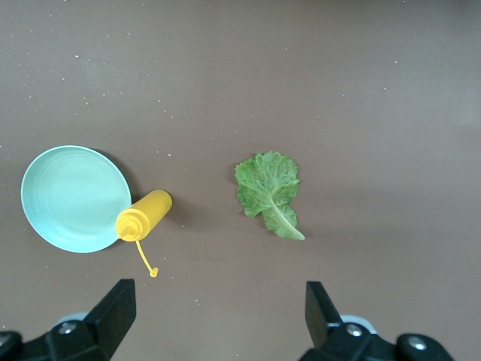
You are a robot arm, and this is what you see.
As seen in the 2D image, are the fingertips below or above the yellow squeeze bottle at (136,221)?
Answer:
The fingertips appear below the yellow squeeze bottle at (136,221) in the 2D image.
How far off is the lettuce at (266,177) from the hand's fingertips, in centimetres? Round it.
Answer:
From the end effector fingertips to the lettuce at (266,177) it is 36 cm.
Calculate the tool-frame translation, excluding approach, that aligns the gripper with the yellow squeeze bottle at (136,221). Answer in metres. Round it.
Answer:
The in-plane displacement from the gripper axis to the yellow squeeze bottle at (136,221) amounts to 0.13 m left and 0.02 m down.
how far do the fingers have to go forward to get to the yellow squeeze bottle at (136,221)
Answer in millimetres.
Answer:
Only counting the approach direction, the yellow squeeze bottle at (136,221) is forward of the fingertip plane by 229 mm.
